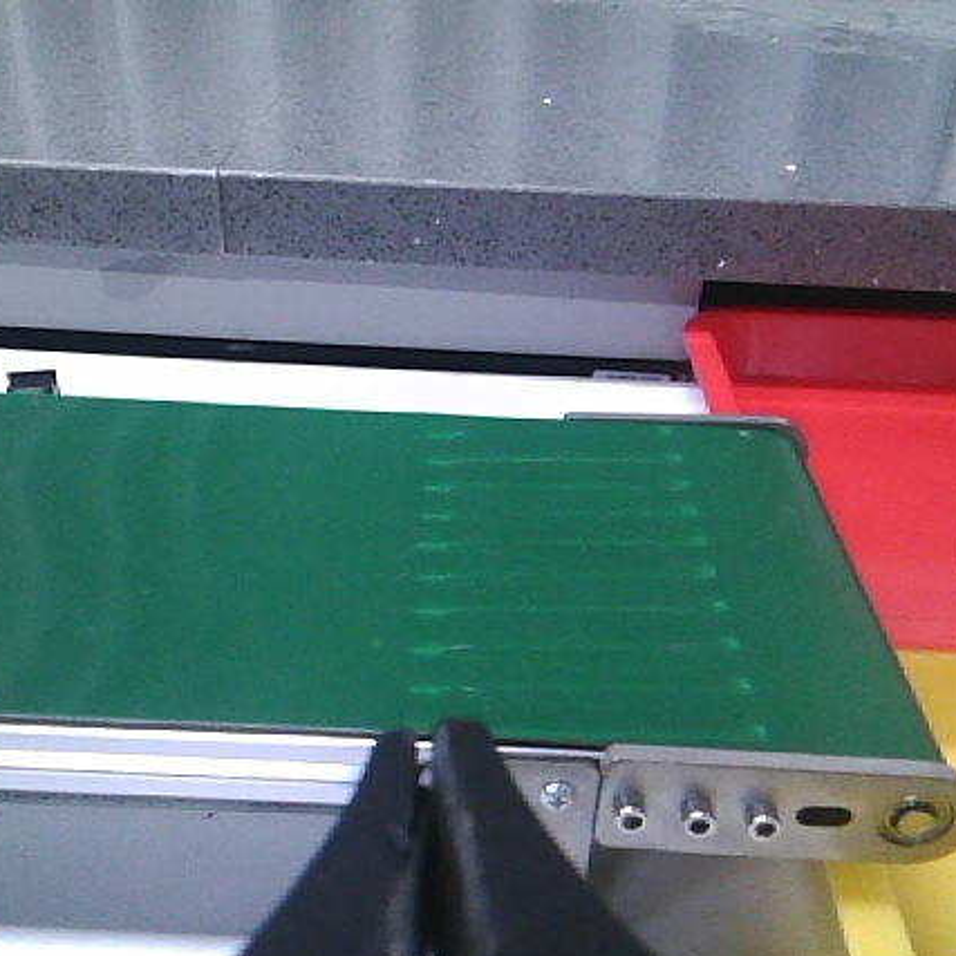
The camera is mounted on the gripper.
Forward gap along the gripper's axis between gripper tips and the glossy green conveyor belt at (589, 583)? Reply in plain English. In the gripper's forward direction, the gap from the tips to the glossy green conveyor belt at (589, 583) measures 16.8 cm.
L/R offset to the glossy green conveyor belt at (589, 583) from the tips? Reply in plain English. To line the gripper up with the glossy green conveyor belt at (589, 583), it needs to move 3.9 cm to the right.
